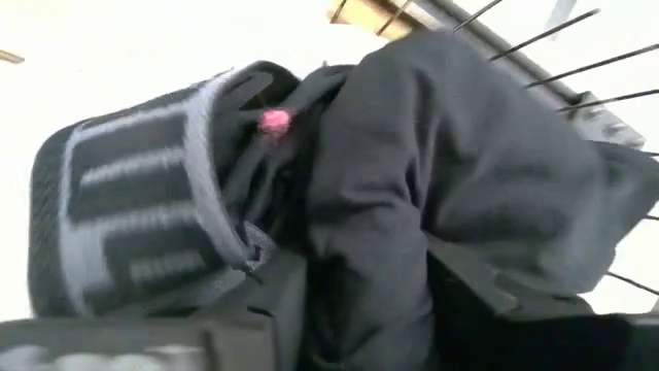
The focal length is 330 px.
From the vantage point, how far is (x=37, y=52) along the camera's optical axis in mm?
163

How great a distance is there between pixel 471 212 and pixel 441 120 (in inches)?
1.23

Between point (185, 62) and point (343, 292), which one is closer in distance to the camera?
point (343, 292)

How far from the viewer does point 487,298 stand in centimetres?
6.3

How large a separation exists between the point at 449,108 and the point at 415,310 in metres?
0.06

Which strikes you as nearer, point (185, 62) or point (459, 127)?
point (459, 127)

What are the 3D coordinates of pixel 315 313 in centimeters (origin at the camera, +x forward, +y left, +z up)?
(8.2, 0.5, -3.2)

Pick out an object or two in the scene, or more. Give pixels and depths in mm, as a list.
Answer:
- black cloth (432, 176): 103 mm

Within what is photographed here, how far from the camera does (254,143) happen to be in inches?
3.67

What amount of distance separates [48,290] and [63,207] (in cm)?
2.0

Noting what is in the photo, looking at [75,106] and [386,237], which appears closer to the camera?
[386,237]

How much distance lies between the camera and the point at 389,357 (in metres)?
0.07

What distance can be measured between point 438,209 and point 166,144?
7.8 cm

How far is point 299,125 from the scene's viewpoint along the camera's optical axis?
0.10 metres

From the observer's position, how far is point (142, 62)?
17.3 centimetres

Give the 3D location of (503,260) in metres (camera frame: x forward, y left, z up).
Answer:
(0.107, -0.054, -0.024)

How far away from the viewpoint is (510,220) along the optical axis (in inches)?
4.26

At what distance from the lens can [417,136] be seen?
0.306 ft
